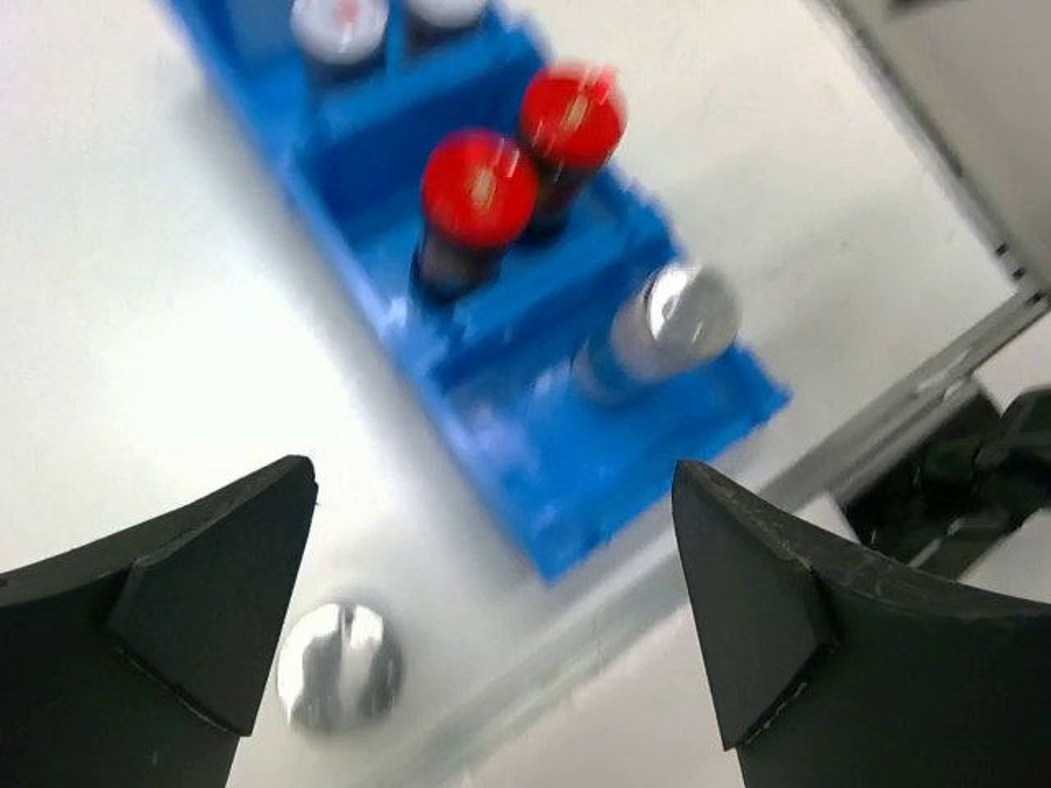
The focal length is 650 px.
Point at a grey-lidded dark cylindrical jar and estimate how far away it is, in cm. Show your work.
Pixel: (680, 320)
Opposite edges: (624, 303), (689, 369)
Apparent span = sqrt((689 - 624)^2 + (369 - 303)^2) = 93 px
True span ≈ 5.3 cm
Distance = focal length * true span / apparent span = 650 * 5.3 / 93 = 37.0 cm
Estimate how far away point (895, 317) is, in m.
0.576
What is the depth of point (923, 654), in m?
0.056
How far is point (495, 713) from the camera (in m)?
0.439
